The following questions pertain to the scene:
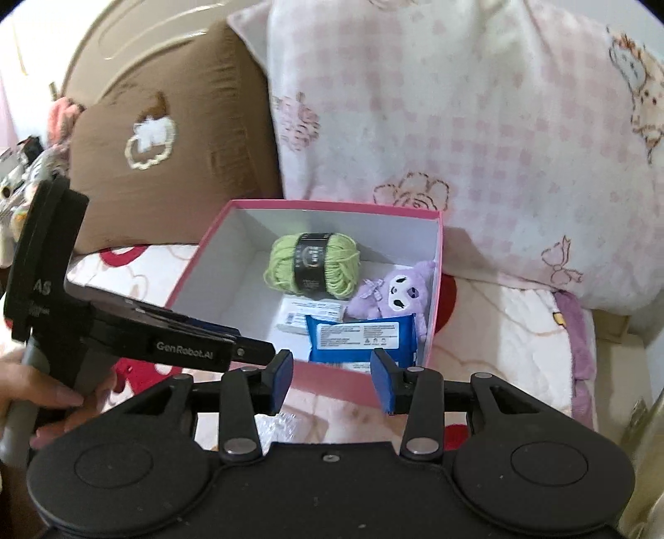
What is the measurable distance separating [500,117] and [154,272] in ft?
1.89

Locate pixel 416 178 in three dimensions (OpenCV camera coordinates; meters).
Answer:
(0.102, -0.124, 0.334)

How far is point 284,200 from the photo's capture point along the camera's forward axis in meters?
0.38

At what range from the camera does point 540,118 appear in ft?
0.73

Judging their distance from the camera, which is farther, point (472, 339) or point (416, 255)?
point (416, 255)

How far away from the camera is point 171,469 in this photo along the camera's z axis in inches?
1.82

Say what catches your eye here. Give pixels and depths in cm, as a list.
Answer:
- green yarn ball (312, 265): 36.7 cm
- brown cushion (166, 144): 39.0 cm
- purple plush toy (394, 292): 35.8 cm
- pink flowered pillow (456, 125): 27.2 cm
- white packet (310, 309): 39.3 cm
- pink box (232, 207): 40.6 cm

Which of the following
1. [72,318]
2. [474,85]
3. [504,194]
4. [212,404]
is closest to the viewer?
[212,404]

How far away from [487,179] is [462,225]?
2.69 inches

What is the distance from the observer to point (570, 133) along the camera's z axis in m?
0.21

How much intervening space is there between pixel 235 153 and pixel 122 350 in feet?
1.12

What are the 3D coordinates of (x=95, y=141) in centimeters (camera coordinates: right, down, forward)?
(-49.7, -30.8, 46.5)

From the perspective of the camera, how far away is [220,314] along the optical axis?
0.41m

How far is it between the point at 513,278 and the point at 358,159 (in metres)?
0.25

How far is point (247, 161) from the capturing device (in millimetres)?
395

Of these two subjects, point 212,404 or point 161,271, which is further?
point 161,271

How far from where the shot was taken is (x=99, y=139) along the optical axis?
1.500ft

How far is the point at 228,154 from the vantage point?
38.4cm
